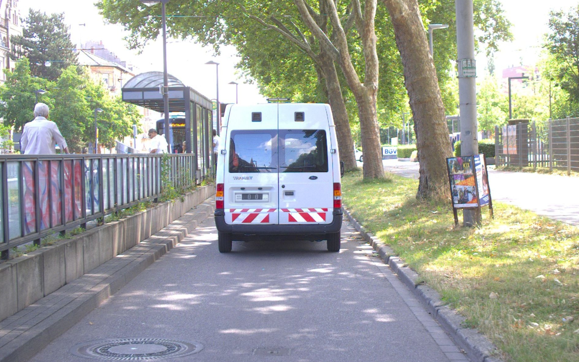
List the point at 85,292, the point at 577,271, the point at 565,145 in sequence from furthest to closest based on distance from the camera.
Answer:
the point at 565,145, the point at 577,271, the point at 85,292

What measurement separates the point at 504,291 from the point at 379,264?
4.08m

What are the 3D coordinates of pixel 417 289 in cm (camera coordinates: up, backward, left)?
(-123, -1205, -146)

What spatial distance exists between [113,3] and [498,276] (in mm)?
37379

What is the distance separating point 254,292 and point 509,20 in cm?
3864

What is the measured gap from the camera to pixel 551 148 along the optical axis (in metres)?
39.3

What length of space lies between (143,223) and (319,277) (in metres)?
4.10

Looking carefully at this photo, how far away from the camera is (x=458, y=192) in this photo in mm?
21025

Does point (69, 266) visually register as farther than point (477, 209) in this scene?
No

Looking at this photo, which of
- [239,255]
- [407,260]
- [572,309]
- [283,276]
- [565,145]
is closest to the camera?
[572,309]

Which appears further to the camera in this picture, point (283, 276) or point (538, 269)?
point (283, 276)

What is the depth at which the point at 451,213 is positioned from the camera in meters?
20.0

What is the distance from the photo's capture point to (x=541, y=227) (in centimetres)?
1670

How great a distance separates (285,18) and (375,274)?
118ft

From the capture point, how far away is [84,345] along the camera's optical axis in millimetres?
8498

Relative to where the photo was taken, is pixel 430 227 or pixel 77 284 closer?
pixel 77 284

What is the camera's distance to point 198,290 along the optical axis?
1179cm

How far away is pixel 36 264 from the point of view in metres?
9.68

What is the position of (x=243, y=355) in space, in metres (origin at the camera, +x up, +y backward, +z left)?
(-1.33, -8.14, 0.36)

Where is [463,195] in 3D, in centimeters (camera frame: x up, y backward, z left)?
(-24, -1808, -299)

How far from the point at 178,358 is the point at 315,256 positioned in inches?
307

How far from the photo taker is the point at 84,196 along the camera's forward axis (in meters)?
12.6

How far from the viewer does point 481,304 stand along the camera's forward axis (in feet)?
32.5
